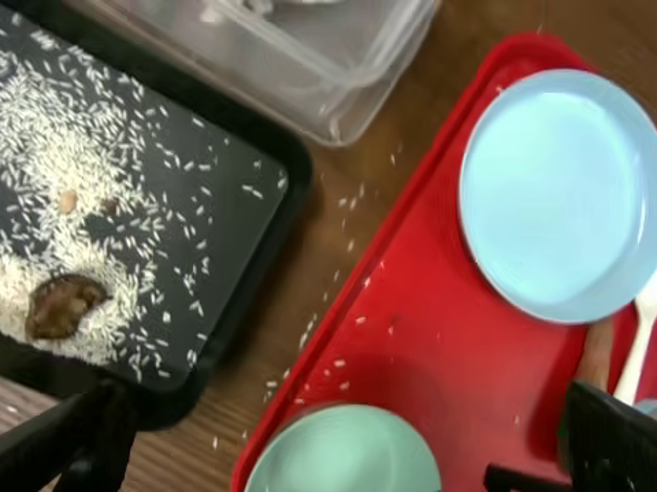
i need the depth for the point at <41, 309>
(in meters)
Depth: 0.242 m.
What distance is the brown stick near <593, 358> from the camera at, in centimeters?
32.4 cm.
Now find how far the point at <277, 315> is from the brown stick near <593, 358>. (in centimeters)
23.8 cm or so.
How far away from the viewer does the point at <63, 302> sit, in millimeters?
The point at <63, 302> sits about 249 mm away.
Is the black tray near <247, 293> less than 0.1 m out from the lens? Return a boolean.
false
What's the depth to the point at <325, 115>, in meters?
0.295 m or so.
